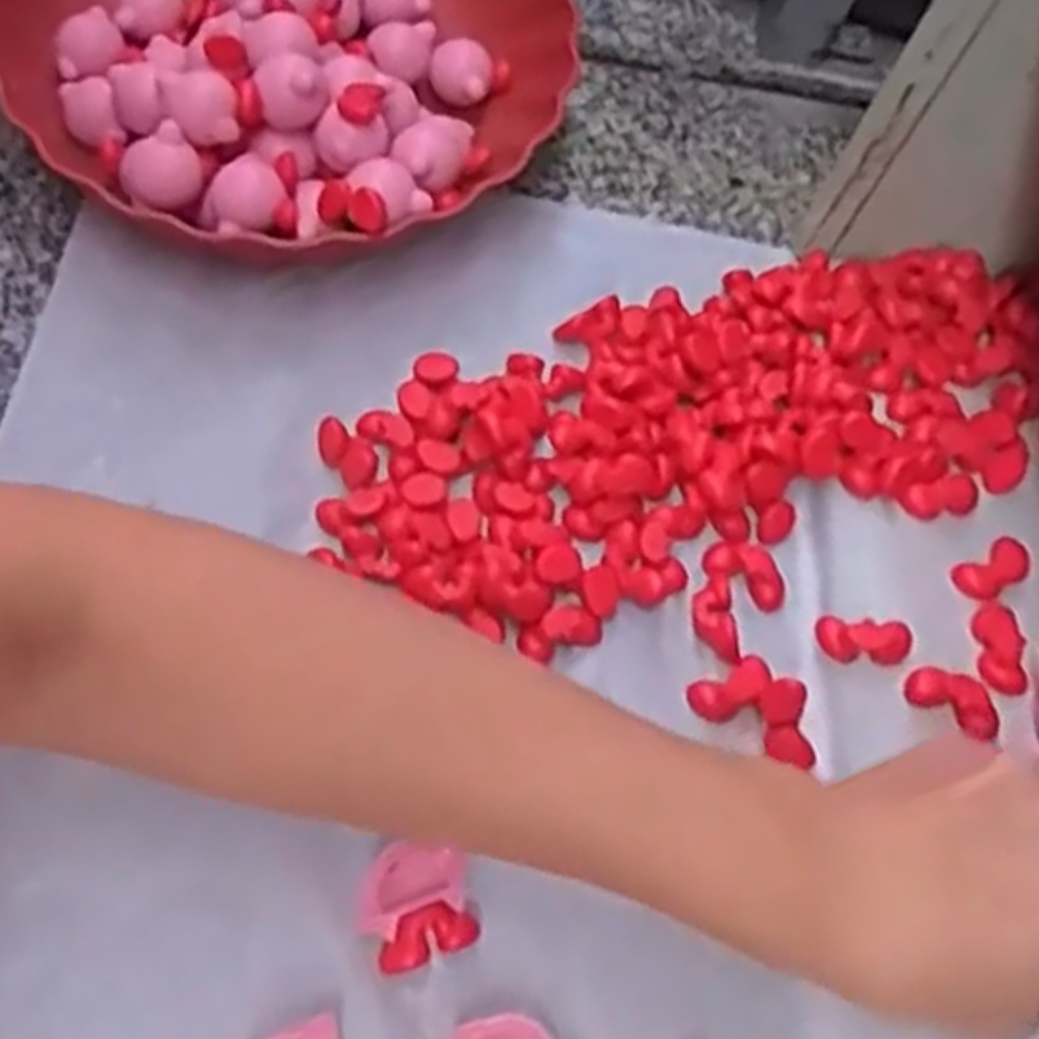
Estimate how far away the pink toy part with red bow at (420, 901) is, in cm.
35.8
